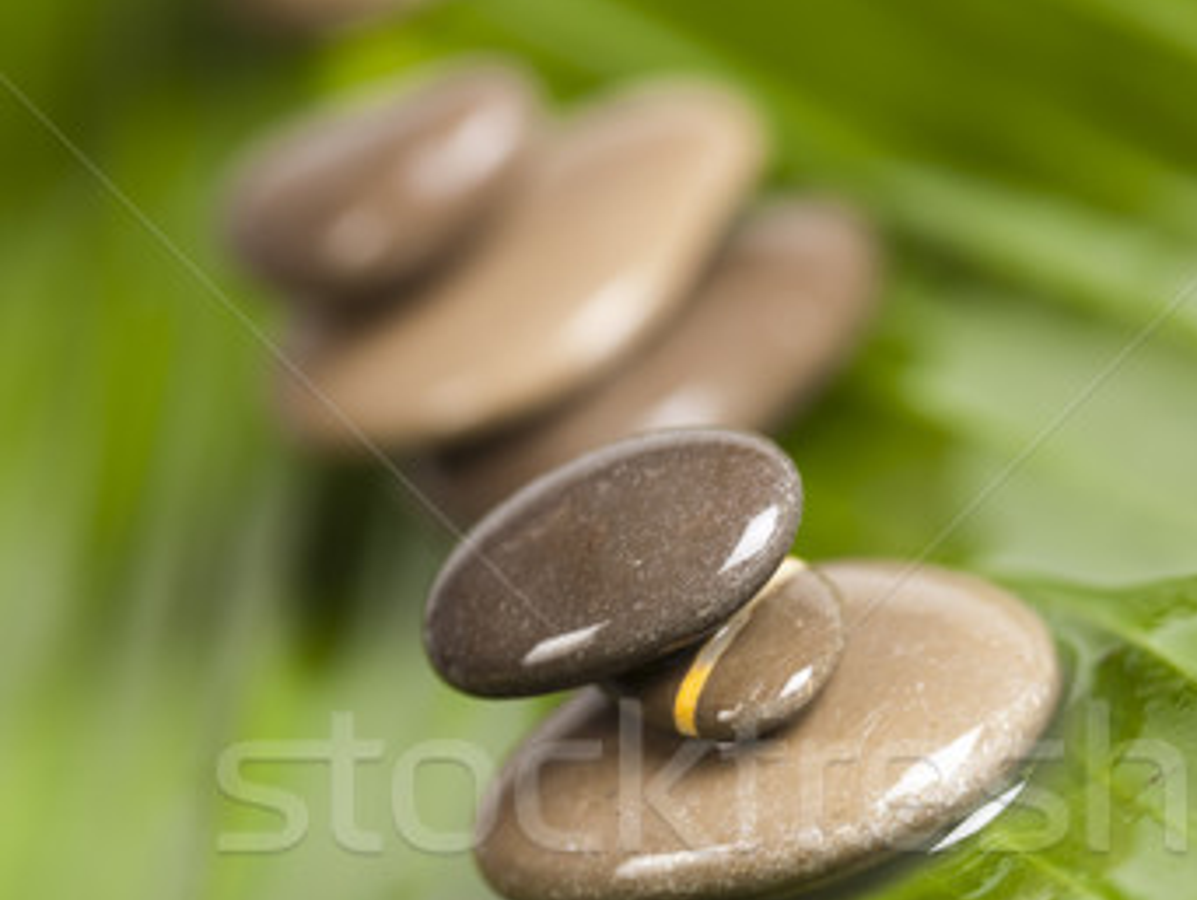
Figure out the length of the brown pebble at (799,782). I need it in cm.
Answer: About 4.8 centimetres, I think.
